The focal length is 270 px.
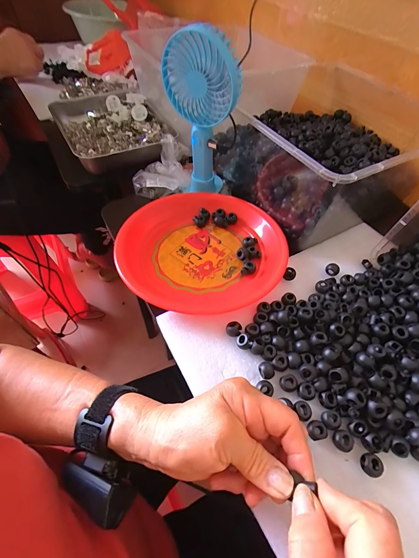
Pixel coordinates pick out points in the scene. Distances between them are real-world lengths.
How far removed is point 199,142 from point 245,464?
39.8 centimetres

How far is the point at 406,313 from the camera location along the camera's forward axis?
0.315 m

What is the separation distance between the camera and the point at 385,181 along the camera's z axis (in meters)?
0.388

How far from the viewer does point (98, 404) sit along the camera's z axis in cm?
24.1

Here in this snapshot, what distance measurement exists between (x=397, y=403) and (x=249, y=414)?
0.167 metres

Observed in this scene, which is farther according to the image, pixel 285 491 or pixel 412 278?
pixel 412 278

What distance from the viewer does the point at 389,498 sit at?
0.229 meters

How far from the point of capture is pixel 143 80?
73.4 cm

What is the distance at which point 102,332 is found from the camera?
1.095 m

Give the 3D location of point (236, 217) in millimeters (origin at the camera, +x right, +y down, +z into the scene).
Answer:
(42, -98, 426)

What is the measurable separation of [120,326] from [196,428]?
967mm

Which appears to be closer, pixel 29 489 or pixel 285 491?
pixel 285 491

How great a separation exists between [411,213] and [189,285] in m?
0.292

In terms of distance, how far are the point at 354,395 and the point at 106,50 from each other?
2.905ft

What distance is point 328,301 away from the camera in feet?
1.102

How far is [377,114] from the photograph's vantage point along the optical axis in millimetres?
498

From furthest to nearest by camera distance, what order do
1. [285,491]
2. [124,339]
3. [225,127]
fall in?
[124,339] → [225,127] → [285,491]

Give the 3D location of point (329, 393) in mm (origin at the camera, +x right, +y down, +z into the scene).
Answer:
(119, 114, 267)

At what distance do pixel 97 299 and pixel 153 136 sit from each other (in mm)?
875

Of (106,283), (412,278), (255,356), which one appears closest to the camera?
(255,356)

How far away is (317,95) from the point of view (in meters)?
0.558

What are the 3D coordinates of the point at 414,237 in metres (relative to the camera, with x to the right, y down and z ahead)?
(0.286, -0.058, 0.376)

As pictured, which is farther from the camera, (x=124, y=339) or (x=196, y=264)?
(x=124, y=339)
